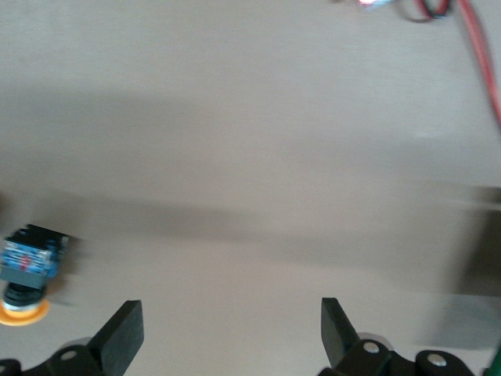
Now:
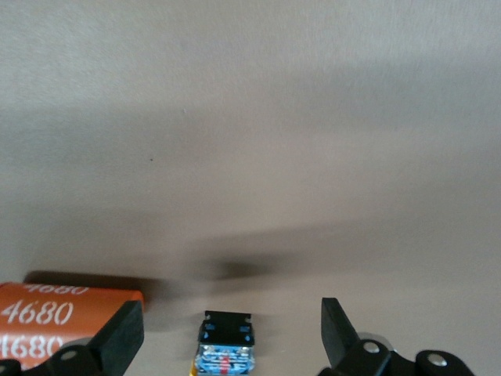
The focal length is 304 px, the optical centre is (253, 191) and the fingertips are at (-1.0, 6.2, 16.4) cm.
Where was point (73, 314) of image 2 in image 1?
out of view
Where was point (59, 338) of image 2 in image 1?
out of view
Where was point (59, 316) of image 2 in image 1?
out of view
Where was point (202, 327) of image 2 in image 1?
[16, 232]
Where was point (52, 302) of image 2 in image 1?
out of view
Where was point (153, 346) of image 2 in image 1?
out of view
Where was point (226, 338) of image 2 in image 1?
[30, 242]
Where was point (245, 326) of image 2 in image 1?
[52, 239]
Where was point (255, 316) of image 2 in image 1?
[68, 237]
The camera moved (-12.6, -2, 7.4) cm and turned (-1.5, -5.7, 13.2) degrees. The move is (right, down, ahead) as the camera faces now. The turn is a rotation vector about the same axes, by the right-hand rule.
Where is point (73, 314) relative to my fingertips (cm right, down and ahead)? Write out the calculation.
In image 1: out of view, so can't triangulate
Depth by eye ≈ 17.0 cm
Right of the camera = (x - centre x) · depth / focal length = (73 - 253) · 17.0 / 304 = -10.1 cm
Down from the camera = (y - centre y) · depth / focal length = (314 - 191) · 17.0 / 304 = 6.9 cm
Offset = (right, down, depth) - fingertips = (-10.1, 6.9, 17.0) - (-1.0, 6.2, 16.4) = (-9.1, 0.7, 0.6) cm
Between the fingers? no
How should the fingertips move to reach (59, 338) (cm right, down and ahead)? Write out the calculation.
In image 1: out of view, so can't triangulate
Depth by eye ≈ 16.6 cm
Right of the camera = (x - centre x) · depth / focal length = (59 - 253) · 16.6 / 304 = -10.6 cm
Down from the camera = (y - centre y) · depth / focal length = (338 - 191) · 16.6 / 304 = 8.0 cm
Offset = (right, down, depth) - fingertips = (-10.6, 8.0, 16.6) - (-1.0, 6.2, 16.4) = (-9.6, 1.8, 0.2) cm
Between the fingers? no
